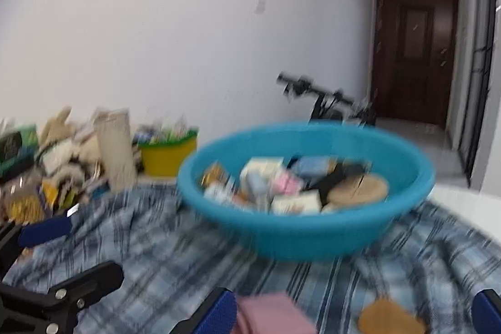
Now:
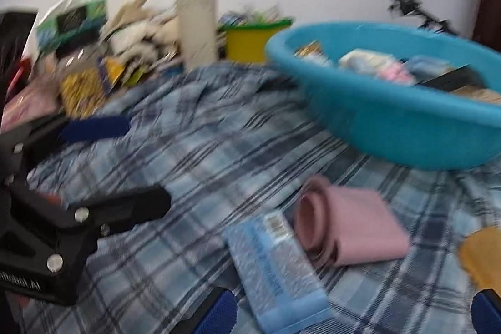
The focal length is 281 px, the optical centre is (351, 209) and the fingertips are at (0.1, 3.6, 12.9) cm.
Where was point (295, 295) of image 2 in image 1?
out of view
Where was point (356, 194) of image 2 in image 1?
[269, 300]
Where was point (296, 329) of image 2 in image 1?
out of view
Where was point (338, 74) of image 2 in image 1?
[234, 213]
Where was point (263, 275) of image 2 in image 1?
out of view
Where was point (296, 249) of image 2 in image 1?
out of view
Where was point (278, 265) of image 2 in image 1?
out of view
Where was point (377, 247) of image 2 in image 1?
out of view
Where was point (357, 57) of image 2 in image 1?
[252, 172]
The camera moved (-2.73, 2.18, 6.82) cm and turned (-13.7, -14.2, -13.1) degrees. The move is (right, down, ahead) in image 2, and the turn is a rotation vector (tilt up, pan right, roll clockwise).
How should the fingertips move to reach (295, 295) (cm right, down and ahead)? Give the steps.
Same point in image 1: out of view, so can't triangulate
Estimated depth: about 14.4 cm
Right of the camera: about -3.0 cm
Down from the camera: about 4.6 cm
Offset = (right, down, depth) - fingertips = (-3.0, 4.6, 14.4) - (0.1, 3.6, 12.9) = (-3.1, 1.0, 1.5) cm
Between the fingers? maybe
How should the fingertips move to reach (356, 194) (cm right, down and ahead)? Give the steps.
Same point in image 1: (269, 300)
Lens distortion: too large to triangulate
Estimated depth: about 20.0 cm
Right of the camera = (x - centre x) * depth / focal length = (356 - 351) * 20.0 / 281 = 0.4 cm
Down from the camera = (y - centre y) * depth / focal length = (194 - 209) * 20.0 / 281 = -1.1 cm
Offset = (right, down, depth) - fingertips = (0.4, -1.1, 20.0) - (0.1, 3.6, 12.9) = (0.3, -4.7, 7.1) cm
Between the fingers? no
